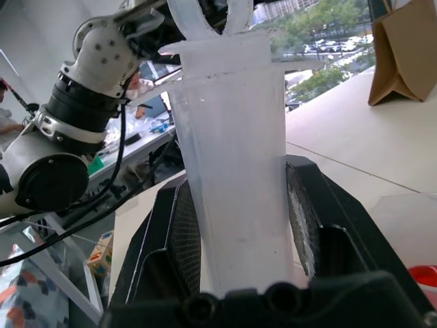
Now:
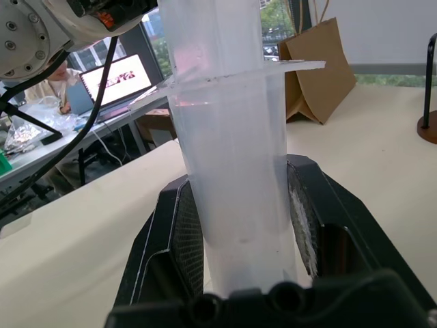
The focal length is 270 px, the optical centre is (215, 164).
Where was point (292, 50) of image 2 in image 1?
[388, 28]
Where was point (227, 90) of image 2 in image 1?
moved
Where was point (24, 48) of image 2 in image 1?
hidden
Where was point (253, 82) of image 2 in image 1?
moved
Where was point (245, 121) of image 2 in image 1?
moved
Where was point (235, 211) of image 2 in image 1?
moved
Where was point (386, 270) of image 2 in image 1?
on the gripper
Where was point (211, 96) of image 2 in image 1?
moved
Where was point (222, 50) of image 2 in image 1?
moved
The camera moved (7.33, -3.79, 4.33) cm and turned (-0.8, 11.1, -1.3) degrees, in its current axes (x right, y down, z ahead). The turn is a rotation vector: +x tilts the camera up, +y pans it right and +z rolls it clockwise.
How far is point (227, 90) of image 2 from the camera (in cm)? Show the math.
Same point in image 1: it moved, so can't triangulate
Depth by eye ≈ 7.4 cm
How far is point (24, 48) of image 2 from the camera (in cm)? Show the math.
Same point in image 1: hidden, so can't triangulate
Depth by eye ≈ 17.7 cm
